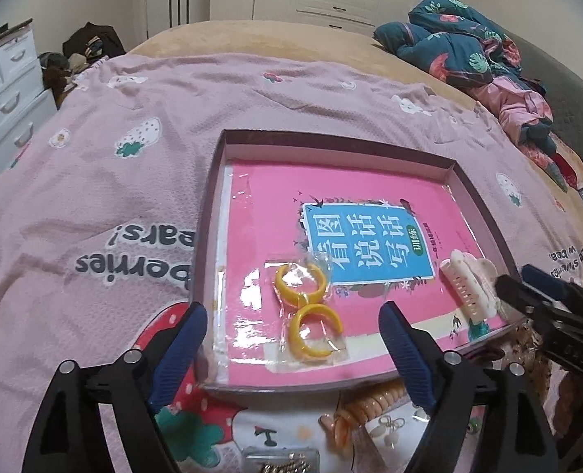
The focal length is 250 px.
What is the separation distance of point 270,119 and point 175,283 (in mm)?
234

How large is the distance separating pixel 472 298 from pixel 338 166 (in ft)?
0.656

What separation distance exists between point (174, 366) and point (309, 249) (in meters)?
0.147

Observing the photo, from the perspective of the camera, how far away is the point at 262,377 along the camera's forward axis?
5.68 inches

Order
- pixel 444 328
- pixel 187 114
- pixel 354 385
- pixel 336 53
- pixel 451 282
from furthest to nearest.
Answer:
1. pixel 336 53
2. pixel 187 114
3. pixel 451 282
4. pixel 444 328
5. pixel 354 385

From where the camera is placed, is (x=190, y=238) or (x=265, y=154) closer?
(x=190, y=238)

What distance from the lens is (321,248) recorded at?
0.209 metres

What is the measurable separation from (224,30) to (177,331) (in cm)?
116.2

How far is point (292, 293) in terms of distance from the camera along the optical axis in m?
0.168

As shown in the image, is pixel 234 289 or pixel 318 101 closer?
pixel 234 289

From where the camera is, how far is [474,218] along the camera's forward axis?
0.841ft

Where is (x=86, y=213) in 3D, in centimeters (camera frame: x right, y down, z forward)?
(-19.5, -2.3, 18.3)

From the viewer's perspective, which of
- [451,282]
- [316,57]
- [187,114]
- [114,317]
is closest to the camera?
[114,317]

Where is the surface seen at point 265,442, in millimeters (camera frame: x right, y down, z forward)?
(-16, 127, 118)

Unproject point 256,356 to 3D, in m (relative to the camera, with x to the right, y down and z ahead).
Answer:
(-0.023, 0.079, 0.153)

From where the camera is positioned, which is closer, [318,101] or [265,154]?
[265,154]

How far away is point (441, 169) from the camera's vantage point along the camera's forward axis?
0.958 ft

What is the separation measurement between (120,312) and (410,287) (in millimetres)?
236

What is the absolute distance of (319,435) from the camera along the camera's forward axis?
0.407 ft

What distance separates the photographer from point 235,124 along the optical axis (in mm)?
286

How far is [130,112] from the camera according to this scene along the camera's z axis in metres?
0.283

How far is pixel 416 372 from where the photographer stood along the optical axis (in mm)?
70

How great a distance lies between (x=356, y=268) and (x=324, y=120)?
21.9 centimetres
